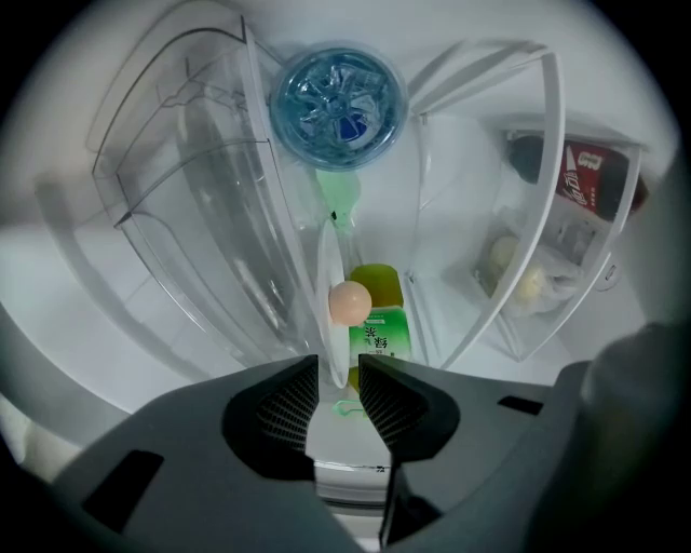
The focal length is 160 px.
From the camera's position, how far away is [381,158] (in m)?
0.276

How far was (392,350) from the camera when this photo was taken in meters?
0.202

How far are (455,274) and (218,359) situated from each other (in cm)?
56.9

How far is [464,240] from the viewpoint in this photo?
0.365 m

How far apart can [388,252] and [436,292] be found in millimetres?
168

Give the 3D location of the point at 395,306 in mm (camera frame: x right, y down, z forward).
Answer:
(86, 49, 265)

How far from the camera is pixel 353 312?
13.9 cm

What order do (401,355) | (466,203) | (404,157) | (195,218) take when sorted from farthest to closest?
(466,203) → (404,157) → (401,355) → (195,218)

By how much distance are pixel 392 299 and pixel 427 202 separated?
0.235m

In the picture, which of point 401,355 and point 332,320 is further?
point 401,355

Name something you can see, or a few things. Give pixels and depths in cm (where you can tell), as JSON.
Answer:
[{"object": "egg", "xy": [348, 302], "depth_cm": 13.9}, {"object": "green tea bottle", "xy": [379, 325], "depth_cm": 23.5}, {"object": "blue-capped water bottle", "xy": [338, 105]}, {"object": "plate", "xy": [325, 288]}]

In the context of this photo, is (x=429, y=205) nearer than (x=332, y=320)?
No

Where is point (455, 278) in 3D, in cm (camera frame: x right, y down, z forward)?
(32.2, 0.2, 42.1)

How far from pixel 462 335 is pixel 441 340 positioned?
5.4cm

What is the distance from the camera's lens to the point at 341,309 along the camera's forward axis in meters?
0.138

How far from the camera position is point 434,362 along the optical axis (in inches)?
10.56

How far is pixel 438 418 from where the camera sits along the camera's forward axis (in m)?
0.037

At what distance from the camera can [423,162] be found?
0.890ft
